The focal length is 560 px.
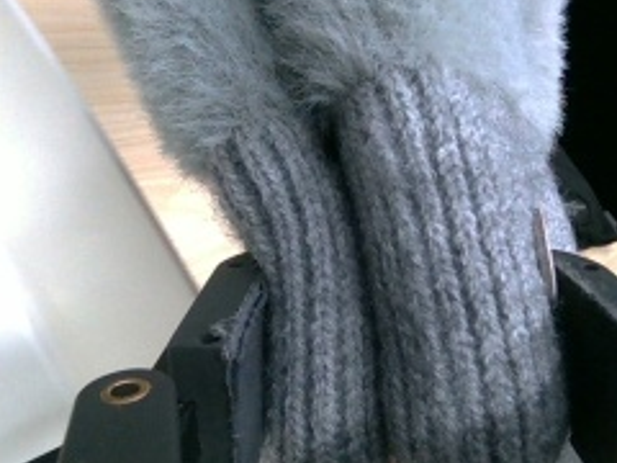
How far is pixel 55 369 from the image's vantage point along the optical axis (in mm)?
235

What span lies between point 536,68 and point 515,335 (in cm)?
4.6

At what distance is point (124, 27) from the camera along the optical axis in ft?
0.285

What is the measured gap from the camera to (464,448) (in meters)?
0.074

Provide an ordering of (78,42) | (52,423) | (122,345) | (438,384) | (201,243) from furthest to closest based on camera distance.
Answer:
(78,42) > (201,243) > (122,345) > (52,423) > (438,384)

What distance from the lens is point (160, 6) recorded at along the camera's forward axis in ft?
0.281

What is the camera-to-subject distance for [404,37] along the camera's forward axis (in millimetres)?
82

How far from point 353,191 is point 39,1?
0.321 m

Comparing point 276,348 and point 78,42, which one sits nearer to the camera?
point 276,348

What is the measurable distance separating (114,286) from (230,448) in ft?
0.689

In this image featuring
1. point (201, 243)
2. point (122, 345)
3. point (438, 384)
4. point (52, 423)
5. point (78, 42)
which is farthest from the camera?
point (78, 42)

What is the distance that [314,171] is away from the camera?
87mm

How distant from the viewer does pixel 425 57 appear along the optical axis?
0.267 feet

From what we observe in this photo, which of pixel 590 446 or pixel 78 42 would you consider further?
pixel 78 42

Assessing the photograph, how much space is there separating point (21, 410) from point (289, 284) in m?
0.185

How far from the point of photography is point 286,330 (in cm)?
8.3

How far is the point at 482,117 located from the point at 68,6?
0.331 meters

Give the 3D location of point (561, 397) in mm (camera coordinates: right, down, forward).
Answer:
(37, 24, 78)

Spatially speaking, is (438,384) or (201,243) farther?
(201,243)

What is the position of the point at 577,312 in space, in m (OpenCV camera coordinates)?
(0.040, 0.012, 0.079)

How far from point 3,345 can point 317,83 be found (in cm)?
20.2

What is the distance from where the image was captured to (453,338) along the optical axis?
75 millimetres

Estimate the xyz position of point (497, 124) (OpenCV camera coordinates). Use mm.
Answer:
(28, -16, 82)
